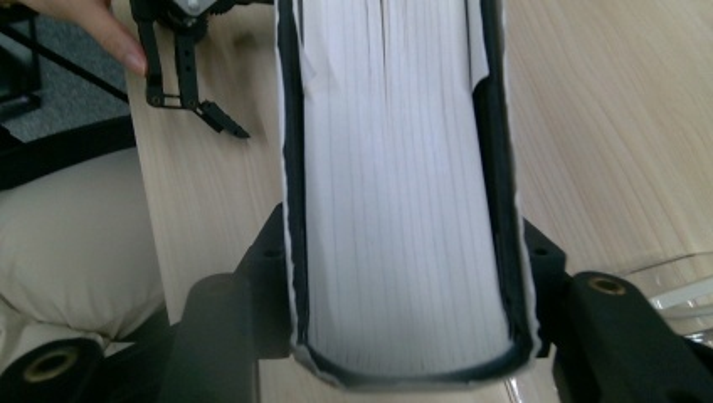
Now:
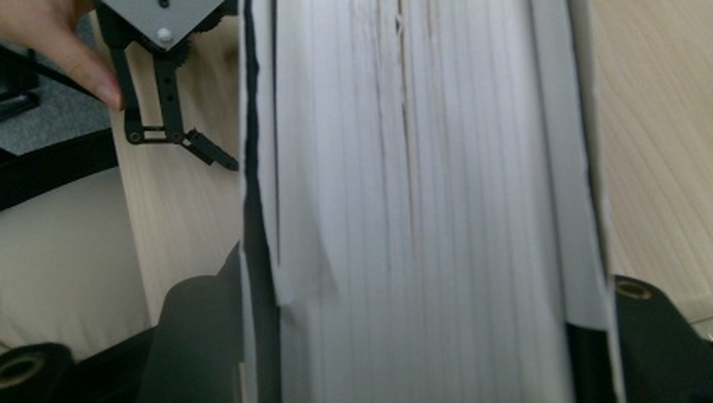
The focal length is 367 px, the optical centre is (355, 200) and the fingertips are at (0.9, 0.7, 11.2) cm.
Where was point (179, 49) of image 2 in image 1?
[198, 26]
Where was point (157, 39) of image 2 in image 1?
[186, 6]
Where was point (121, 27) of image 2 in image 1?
[150, 1]
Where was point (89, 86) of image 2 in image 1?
[120, 55]
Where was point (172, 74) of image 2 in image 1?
[191, 48]
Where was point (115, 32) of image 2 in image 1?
[144, 6]
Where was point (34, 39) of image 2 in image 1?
[74, 12]
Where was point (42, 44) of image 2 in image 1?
[81, 16]
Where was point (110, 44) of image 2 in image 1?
[138, 18]
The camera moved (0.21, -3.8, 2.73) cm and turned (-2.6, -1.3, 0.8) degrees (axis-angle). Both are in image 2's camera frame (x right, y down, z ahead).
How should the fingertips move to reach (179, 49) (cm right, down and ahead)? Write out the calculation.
Match in image 1: (198, 26)
Lens distortion: small
Corrected for the turn = (198, 26) rotated by (2.6, 1.3, -0.8) degrees = (202, 9)
Shift in y = 9 - 49 = -40 px
Pixels from centre = 9 - 200 = -191 px
Depth = (focal length * move down - pixels from centre * move ahead) / shift = (367 * (-3.8) - (-191) * 2.73) / (-40) = (-1394.6 - (-521.43)) / (-40) = -873.17 / (-40) = 21.8 cm
Right of the camera ~ -10.6 cm
Down from the camera ~ -9.1 cm
From the fingertips = (right, down, depth) - fingertips = (-10.6, -9.1, 21.8) - (0.9, 0.7, 11.2) = (-11.5, -9.8, 10.6) cm
Is that point where the fingertips would close? no
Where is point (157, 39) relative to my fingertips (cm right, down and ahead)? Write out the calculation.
Match in image 1: (186, 6)
Lens distortion: small
Corrected for the turn = (186, 6) rotated by (2.6, 1.3, -0.8) degrees = (189, -11)
Shift in y = -11 - 39 = -50 px
Pixels from centre = -11 - 200 = -211 px
Depth = (focal length * move down - pixels from centre * move ahead) / shift = (367 * (-3.8) - (-211) * 2.73) / (-50) = (-1394.6 - (-576.03)) / (-50) = -818.57 / (-50) = 16.4 cm
Right of the camera ~ -9.0 cm
Down from the camera ~ -7.3 cm
From the fingertips = (right, down, depth) - fingertips = (-9.0, -7.3, 16.4) - (0.9, 0.7, 11.2) = (-9.9, -8.0, 5.2) cm
Is that point where the fingertips would close? no
